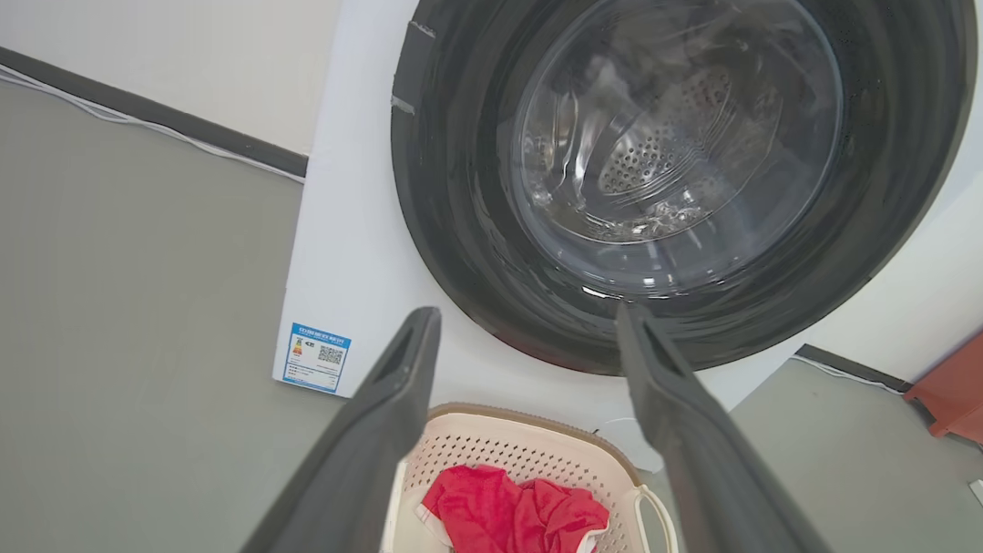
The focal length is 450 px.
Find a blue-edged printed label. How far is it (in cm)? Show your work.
Position in the image: (319, 349)
Opposite edges: (288, 351), (343, 366)
Size in pixels = √((343 - 288)² + (366 - 351)²) = 57 px
Actual size ≈ 7.7 cm
Depth = focal length × actual size / size in pixels = 450 × 7.7 / 57 = 60.8 cm
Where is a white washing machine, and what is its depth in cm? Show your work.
Position in the image: (650, 121)
Opposite edges: (321, 107), (915, 227)
Size in pixels = √((915 - 321)² + (227 - 107)²) = 606 px
Actual size ≈ 60.8 cm
Depth = focal length × actual size / size in pixels = 450 × 60.8 / 606 = 45.1 cm
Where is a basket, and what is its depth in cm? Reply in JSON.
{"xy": [517, 442], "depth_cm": 59.8}
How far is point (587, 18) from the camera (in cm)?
38.0
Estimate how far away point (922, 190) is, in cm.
43.0
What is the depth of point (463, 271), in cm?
50.5
